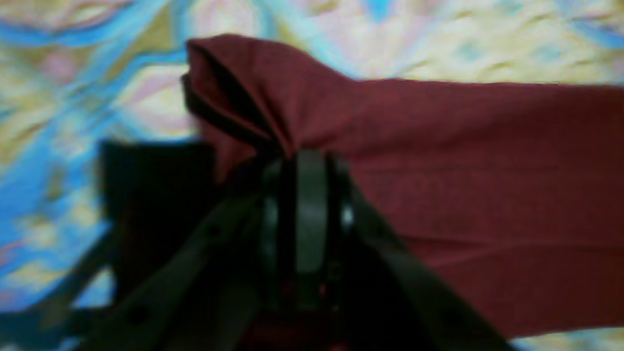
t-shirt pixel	(508, 208)
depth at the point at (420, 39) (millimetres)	161
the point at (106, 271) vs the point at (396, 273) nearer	point at (396, 273)
